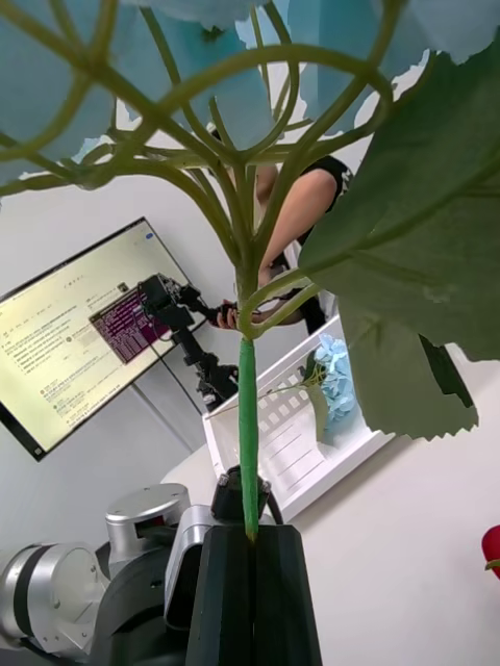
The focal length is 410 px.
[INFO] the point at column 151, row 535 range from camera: 28.7 cm.
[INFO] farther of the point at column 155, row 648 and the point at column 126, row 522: The point at column 126, row 522.
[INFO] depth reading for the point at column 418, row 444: 54.8 cm.
